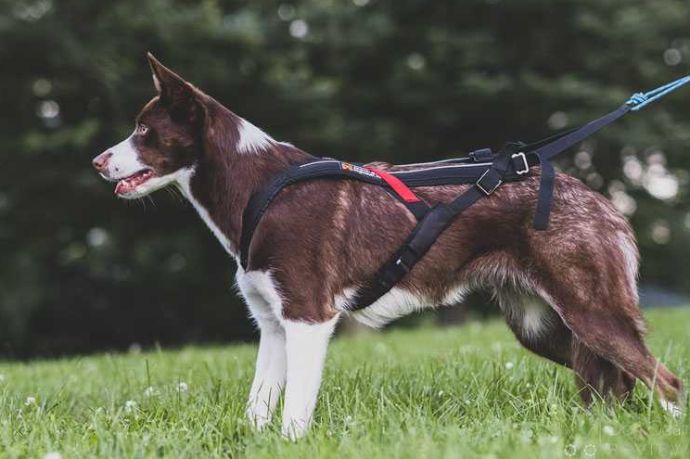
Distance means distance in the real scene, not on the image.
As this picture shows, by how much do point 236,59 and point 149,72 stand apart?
1.44m

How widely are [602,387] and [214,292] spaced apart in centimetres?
1167

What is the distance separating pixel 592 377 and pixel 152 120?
8.79 ft

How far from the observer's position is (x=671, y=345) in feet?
15.5

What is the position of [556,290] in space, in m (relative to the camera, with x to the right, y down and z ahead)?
(1.03, 0.30, 3.04)

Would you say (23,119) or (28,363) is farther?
(23,119)

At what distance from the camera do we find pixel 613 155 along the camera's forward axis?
45.1 feet

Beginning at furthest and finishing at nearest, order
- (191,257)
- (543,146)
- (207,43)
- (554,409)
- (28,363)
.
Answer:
(191,257)
(207,43)
(28,363)
(543,146)
(554,409)

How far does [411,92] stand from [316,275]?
9375mm

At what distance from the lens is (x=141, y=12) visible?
32.7ft

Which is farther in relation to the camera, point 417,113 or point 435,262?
point 417,113

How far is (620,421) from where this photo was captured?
2.88 m

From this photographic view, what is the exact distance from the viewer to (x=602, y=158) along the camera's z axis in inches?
544

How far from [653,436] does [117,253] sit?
12.0 metres

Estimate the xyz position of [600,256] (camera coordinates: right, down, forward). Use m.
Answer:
(1.22, 0.13, 3.01)

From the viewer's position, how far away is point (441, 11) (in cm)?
1257

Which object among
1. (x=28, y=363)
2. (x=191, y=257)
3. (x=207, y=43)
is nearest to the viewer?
(x=28, y=363)

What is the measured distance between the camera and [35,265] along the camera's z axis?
1286cm

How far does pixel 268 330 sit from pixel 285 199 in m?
0.73

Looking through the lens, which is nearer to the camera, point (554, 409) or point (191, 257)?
point (554, 409)

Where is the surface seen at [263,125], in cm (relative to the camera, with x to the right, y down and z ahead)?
(-139, -178, 1072)

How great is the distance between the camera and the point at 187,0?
11870 millimetres

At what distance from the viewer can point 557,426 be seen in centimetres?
270
